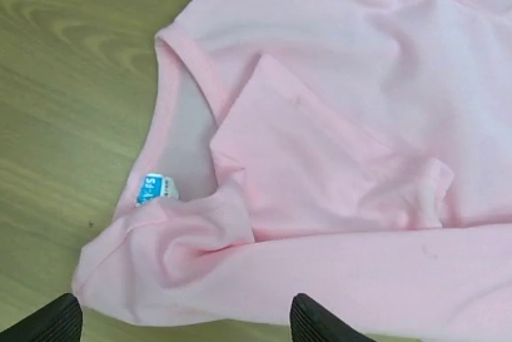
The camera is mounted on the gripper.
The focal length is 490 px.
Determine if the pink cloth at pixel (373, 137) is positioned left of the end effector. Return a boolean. False
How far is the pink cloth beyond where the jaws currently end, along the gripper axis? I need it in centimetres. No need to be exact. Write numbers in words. Eighteen centimetres
